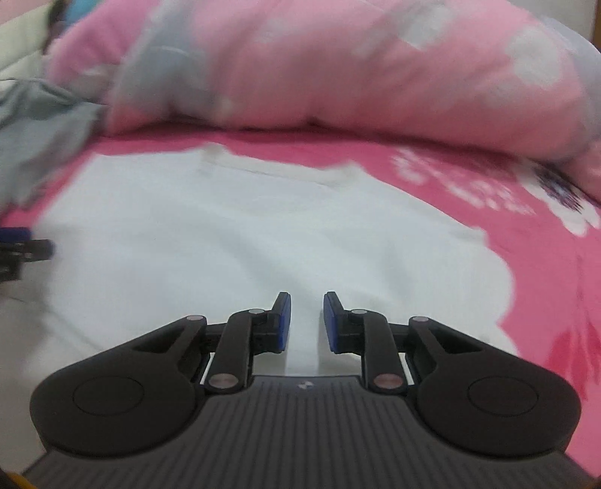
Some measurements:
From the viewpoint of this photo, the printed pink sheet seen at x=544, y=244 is 23 cm away.
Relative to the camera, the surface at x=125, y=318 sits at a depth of 16 cm.
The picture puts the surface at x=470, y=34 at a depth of 21 cm.
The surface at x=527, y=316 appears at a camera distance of 18 cm.
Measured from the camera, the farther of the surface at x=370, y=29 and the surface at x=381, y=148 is the surface at x=381, y=148.
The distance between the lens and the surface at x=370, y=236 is 22 cm.
